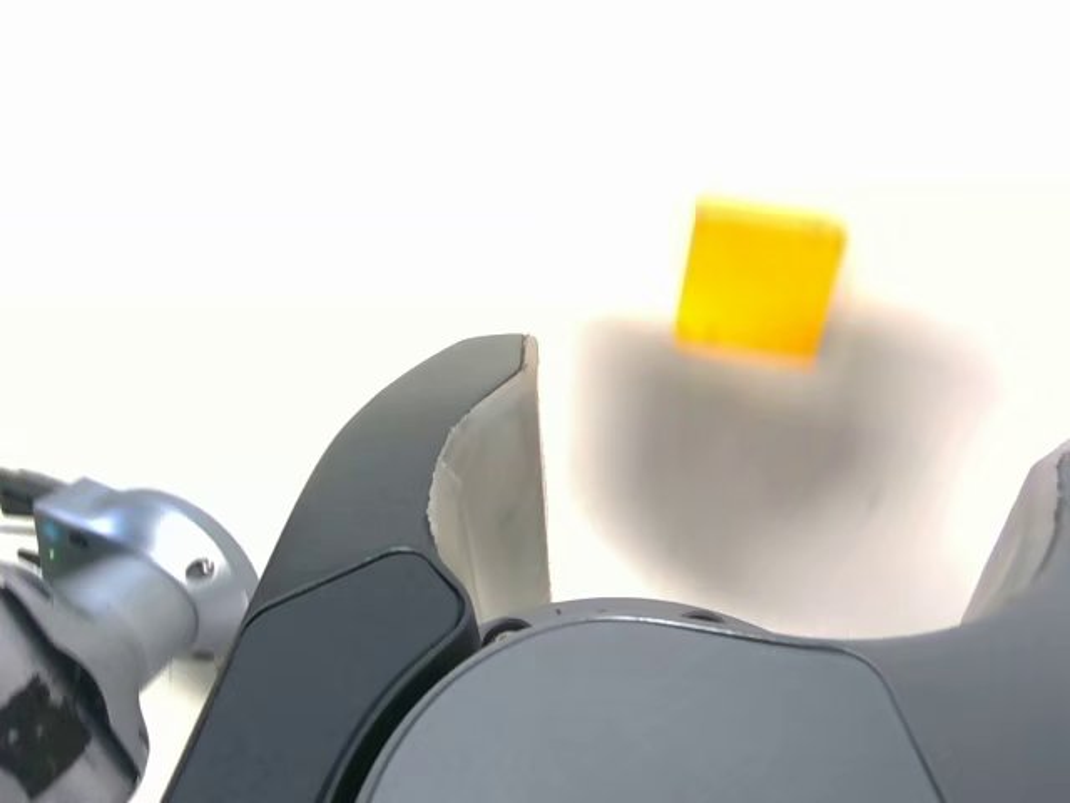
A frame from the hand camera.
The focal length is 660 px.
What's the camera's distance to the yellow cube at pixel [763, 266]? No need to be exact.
0.22 m
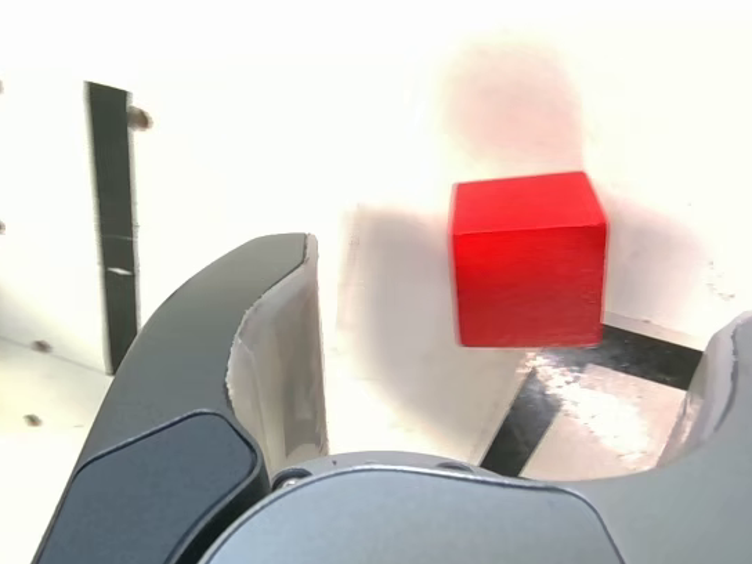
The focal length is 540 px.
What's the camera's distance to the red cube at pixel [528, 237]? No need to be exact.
0.15 m
